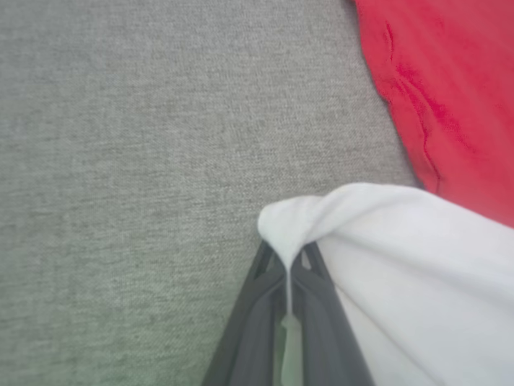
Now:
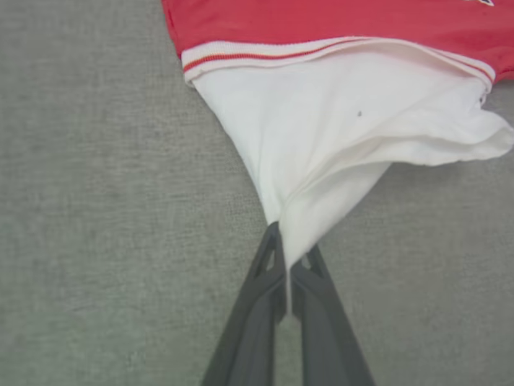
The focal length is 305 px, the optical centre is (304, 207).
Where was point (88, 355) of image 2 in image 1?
out of view
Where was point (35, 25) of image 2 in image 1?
out of view
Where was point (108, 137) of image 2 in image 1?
[78, 326]
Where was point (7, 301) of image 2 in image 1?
out of view
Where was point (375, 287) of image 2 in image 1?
out of view
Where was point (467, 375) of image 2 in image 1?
out of view
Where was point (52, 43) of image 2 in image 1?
out of view
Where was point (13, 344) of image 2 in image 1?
out of view
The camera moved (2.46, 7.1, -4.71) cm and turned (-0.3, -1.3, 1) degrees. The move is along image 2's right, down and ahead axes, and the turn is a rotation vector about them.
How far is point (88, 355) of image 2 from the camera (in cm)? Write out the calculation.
Match in image 1: out of view, so can't triangulate
Depth ≈ 11.6 cm
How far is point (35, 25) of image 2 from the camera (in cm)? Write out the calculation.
Match in image 1: out of view, so can't triangulate
Depth ≈ 16.0 cm
